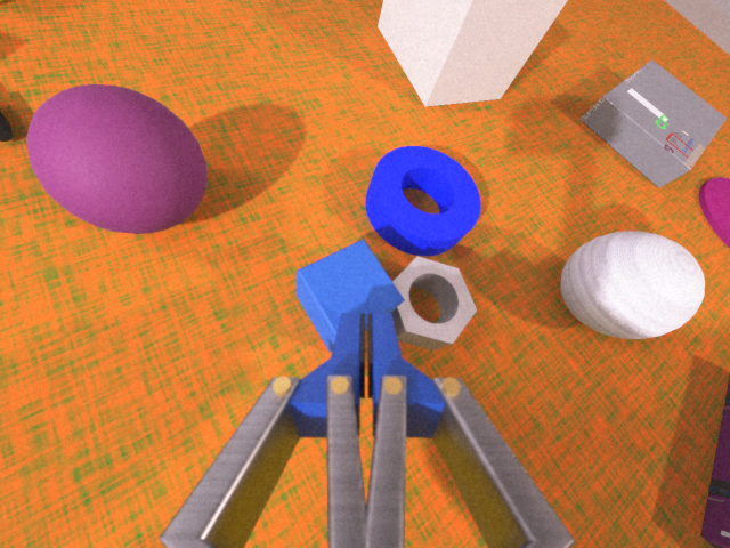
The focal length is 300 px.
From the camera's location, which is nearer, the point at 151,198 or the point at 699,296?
the point at 151,198

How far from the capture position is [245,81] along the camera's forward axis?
7.64 inches

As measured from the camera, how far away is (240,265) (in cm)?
14.6

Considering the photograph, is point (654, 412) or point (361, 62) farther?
point (361, 62)

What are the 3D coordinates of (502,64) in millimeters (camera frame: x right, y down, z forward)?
(99, -151, 214)

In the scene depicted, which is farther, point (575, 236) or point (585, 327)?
point (575, 236)

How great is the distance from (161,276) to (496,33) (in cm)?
24.1

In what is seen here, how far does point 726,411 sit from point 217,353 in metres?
0.28

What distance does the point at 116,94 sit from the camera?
0.342 feet

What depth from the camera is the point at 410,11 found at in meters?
0.21

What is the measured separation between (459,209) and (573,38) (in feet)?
1.05

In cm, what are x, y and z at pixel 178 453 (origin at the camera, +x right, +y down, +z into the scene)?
(-7.1, 6.9, 11.3)

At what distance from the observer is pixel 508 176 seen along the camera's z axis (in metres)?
0.21

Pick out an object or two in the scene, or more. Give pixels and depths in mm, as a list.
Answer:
- box (464, 43): 186 mm
- ball (116, 159): 100 mm
- nut (445, 297): 153 mm
- block (345, 289): 119 mm

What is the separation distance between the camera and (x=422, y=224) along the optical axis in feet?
0.51

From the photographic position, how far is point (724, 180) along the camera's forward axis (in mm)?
269

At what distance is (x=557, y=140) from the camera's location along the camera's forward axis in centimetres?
24.4

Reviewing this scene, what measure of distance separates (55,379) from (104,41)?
19.9 cm
